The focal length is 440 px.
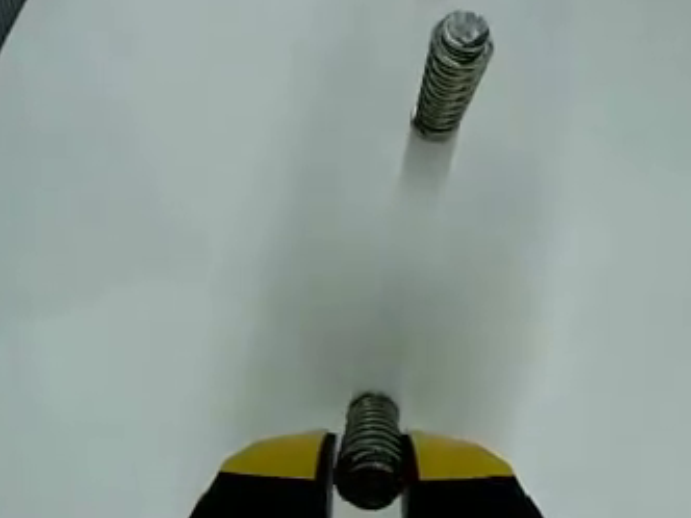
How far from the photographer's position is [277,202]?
148mm

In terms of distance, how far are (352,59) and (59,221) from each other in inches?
5.26

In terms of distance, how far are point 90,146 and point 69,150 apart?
1.2 cm

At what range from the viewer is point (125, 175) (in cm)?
15.3

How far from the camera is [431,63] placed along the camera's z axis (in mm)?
103

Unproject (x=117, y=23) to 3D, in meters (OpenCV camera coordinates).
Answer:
(-0.105, -0.105, 0.160)

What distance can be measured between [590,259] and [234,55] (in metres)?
0.153

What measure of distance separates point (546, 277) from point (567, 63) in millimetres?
86

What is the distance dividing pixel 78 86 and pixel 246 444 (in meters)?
0.164

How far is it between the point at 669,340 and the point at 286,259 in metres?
0.148

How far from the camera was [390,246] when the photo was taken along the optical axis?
14.5cm

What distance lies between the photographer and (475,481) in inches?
3.19

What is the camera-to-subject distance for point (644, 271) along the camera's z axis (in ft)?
0.454

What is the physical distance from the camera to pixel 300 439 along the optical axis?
10.7 cm

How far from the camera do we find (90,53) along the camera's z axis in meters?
0.160

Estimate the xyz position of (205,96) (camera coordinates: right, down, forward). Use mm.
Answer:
(-54, -61, 153)

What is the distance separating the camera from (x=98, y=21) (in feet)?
0.530

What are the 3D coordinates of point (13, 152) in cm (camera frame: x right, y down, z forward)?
(-15.5, -4.7, 15.8)
